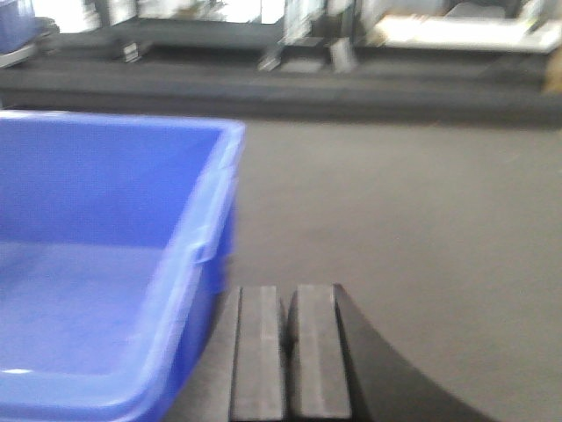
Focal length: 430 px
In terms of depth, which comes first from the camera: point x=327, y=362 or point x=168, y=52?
point x=327, y=362
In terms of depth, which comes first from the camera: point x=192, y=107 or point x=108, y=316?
point x=108, y=316
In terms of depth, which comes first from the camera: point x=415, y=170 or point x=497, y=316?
point x=497, y=316
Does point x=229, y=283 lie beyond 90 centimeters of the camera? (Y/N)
N
